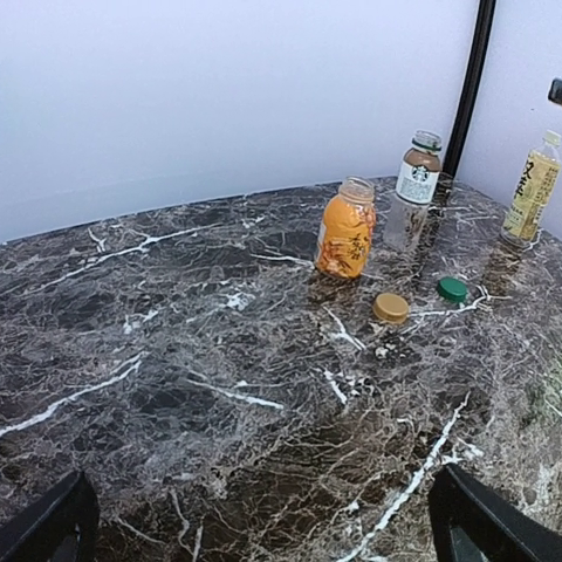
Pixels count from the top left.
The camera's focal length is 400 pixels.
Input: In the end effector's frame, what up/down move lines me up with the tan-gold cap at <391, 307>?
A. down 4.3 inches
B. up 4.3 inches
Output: A. down 4.3 inches
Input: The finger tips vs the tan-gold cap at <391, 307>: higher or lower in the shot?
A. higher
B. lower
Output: B. lower
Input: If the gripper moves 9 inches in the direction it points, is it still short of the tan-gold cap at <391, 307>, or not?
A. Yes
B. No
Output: A. Yes
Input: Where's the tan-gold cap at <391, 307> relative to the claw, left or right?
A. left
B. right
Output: B. right
